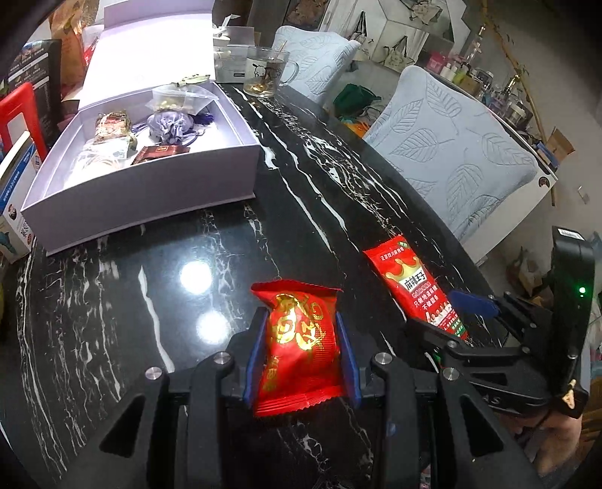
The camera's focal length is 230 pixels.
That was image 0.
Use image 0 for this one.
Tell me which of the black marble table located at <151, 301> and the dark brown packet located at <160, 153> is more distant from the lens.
the dark brown packet
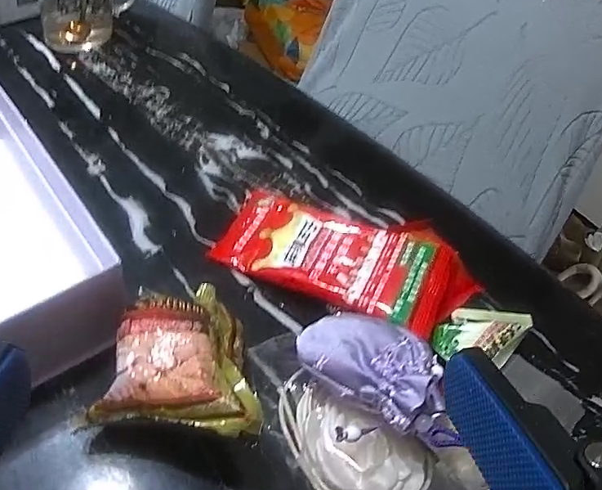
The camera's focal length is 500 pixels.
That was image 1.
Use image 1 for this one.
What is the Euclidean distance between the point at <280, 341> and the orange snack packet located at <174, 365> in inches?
3.3 inches
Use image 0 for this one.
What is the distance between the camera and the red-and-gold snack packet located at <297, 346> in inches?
3.7 inches
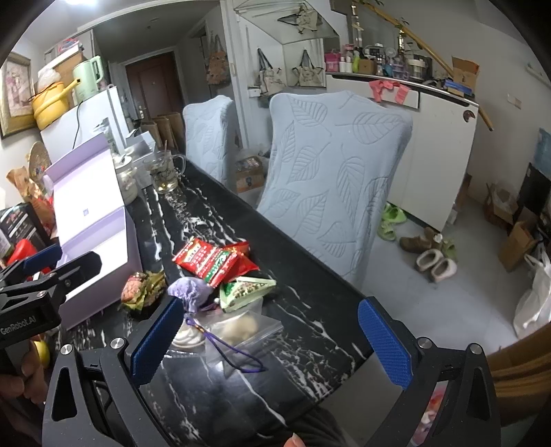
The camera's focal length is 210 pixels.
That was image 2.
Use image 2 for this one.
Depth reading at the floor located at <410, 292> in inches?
38.7 inches
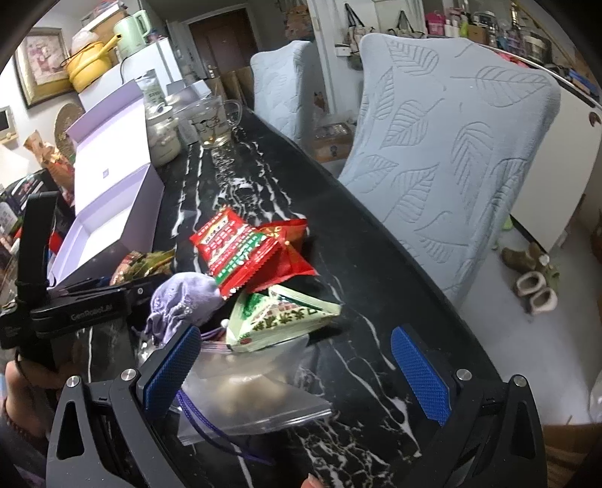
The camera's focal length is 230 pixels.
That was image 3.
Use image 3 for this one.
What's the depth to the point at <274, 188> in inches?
11.2 inches
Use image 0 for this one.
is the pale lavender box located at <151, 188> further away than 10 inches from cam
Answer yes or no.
no
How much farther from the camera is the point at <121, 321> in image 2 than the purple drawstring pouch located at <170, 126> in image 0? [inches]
2.0 inches
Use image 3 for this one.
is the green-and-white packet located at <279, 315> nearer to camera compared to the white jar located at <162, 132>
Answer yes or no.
yes
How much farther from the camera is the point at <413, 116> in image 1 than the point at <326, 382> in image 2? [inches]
16.2 inches
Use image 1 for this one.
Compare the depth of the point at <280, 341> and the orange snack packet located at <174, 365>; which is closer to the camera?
the orange snack packet located at <174, 365>
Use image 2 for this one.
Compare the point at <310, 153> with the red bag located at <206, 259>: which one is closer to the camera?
the red bag located at <206, 259>
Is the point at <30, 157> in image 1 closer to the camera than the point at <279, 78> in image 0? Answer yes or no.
yes
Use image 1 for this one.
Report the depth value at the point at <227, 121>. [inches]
15.4 inches
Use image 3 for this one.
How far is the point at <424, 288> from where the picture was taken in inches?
6.4 inches
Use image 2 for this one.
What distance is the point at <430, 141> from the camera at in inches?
37.5 inches
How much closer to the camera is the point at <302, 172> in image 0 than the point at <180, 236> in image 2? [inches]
5.5 inches
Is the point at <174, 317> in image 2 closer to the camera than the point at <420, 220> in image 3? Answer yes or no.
yes
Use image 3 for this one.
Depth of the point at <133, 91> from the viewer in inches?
12.7 inches
